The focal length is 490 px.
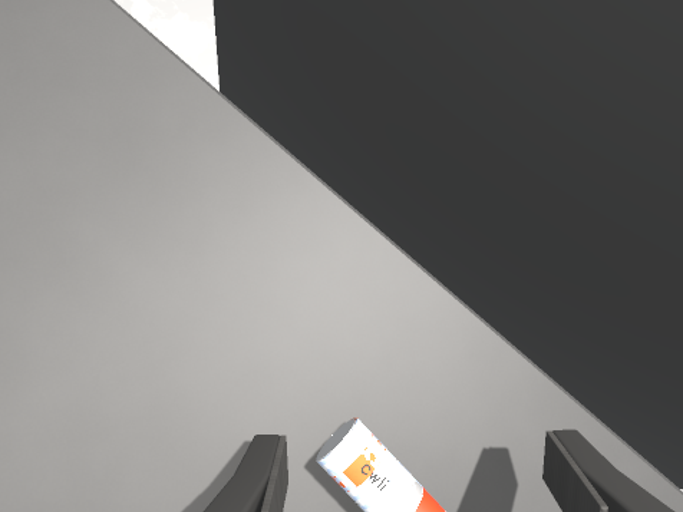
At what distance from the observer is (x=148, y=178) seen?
173 millimetres

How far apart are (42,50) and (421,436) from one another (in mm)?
190

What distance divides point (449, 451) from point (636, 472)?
7.6 centimetres

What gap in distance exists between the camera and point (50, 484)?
14.5 cm

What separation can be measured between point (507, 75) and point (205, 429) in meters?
0.373

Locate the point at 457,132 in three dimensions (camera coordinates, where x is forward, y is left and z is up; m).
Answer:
(0.504, -0.118, 0.126)

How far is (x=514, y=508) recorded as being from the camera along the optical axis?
0.169 meters

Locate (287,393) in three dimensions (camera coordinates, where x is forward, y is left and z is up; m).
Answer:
(0.164, 0.018, -0.046)

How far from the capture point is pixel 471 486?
0.168 m

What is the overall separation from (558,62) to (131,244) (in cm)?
34.0

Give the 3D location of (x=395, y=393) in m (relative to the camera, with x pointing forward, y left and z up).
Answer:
(0.171, -0.019, -0.049)

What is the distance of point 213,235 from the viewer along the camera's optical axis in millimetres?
173

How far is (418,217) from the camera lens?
68.9cm

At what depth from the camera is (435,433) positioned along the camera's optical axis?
0.171m

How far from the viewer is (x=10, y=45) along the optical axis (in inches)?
6.90

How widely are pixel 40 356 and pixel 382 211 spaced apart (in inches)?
24.56

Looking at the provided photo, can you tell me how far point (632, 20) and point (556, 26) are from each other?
0.051m

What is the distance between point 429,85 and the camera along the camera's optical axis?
479mm
